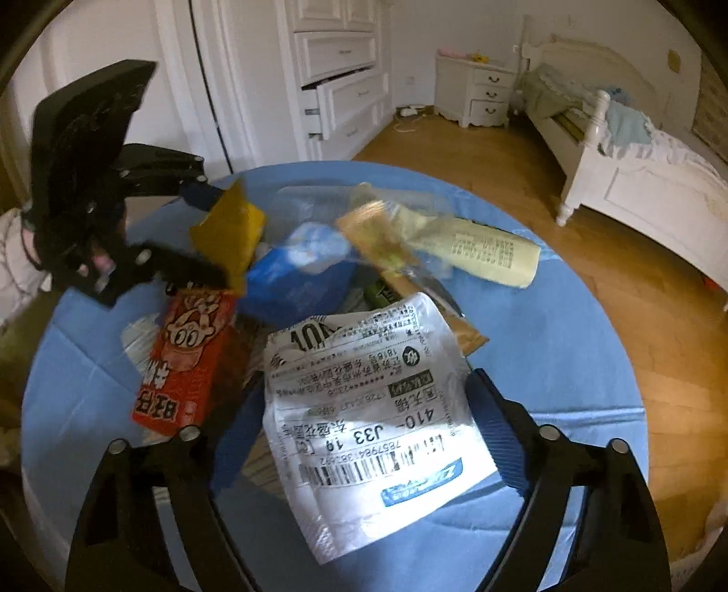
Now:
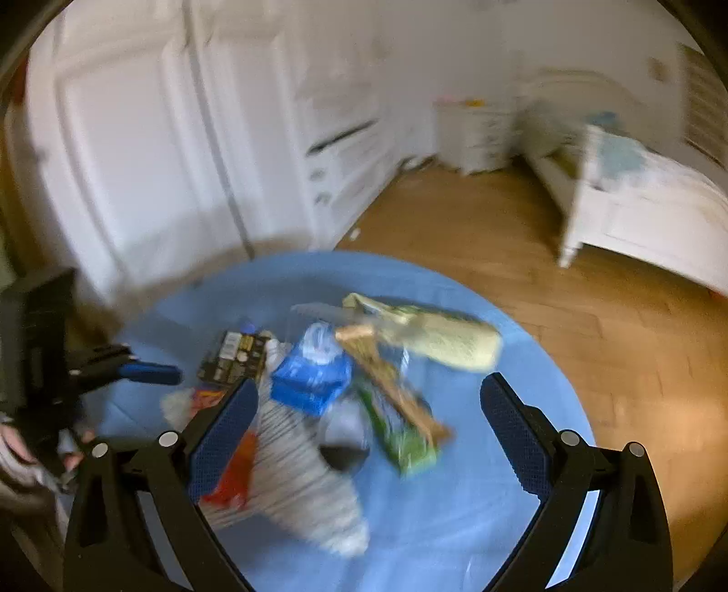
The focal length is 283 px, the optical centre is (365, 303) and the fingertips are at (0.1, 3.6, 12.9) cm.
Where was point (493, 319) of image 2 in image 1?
[525, 235]
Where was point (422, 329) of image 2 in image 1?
[446, 231]
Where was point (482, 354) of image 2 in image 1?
[521, 264]
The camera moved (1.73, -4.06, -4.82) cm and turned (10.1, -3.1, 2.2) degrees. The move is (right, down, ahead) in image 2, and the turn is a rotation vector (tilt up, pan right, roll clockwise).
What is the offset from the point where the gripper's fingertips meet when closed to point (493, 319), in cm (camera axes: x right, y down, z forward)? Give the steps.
Match in image 1: (525, 235)
Lens distortion: too large to triangulate
Depth by eye ~ 25.2 cm
Right of the camera ~ 12.3 cm
Down from the camera ~ 1.5 cm
Offset = (right, down, depth) - fingertips = (12.3, 1.5, 25.2) - (0.1, 3.6, 12.9) = (12.2, -2.1, 12.3) cm
Is that point where the fingertips would close? no
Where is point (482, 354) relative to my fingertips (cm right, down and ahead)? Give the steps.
Match in image 1: (521, 264)
Lens distortion: too large to triangulate
Depth by eye ~ 20.4 cm
Right of the camera ~ 9.2 cm
Down from the camera ~ 4.0 cm
Offset = (right, down, depth) - fingertips = (9.2, 4.0, 20.4) - (0.1, 3.6, 12.9) = (9.1, 0.4, 7.5) cm
Is that point where the fingertips would close? no
